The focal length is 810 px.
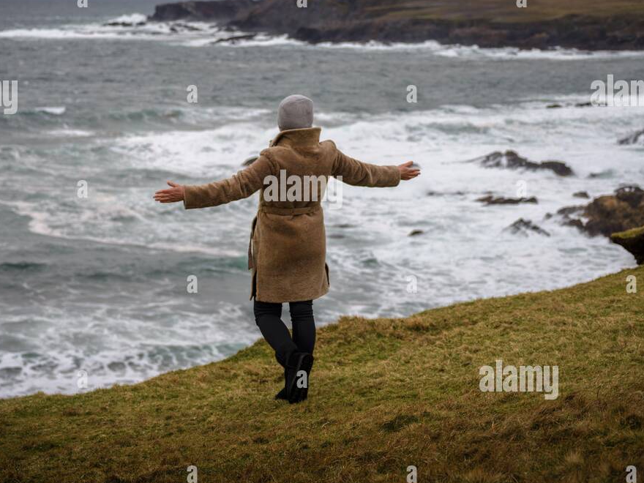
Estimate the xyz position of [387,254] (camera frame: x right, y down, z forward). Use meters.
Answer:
(1.69, 0.33, 21.07)

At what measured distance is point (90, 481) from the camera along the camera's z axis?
17.4 ft

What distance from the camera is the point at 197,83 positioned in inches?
2471

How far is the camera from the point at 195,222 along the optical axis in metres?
25.1

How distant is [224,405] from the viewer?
24.0 ft

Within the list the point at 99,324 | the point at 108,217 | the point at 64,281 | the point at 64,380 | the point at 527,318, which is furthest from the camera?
the point at 108,217

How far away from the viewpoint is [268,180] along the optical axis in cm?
612

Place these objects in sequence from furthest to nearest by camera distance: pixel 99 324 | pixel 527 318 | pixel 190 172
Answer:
pixel 190 172 > pixel 99 324 > pixel 527 318

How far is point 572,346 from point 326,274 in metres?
2.71

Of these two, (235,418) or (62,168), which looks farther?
(62,168)

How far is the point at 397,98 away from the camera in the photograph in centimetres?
5375

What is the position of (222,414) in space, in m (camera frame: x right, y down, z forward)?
(-0.85, 1.49, 7.03)

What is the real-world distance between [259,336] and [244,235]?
26.8ft

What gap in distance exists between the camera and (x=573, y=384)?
6.54 metres

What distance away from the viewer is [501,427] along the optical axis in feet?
18.0

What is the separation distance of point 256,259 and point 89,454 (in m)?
1.92

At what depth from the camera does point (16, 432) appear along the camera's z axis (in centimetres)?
695

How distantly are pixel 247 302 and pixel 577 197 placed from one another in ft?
41.0

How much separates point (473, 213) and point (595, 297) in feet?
49.6

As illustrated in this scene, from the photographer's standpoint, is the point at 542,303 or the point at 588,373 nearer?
the point at 588,373

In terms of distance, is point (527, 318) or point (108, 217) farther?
point (108, 217)

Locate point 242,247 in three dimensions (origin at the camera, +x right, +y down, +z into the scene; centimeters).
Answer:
(-215, 17, 2203)

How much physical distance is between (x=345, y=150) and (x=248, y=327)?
2207cm
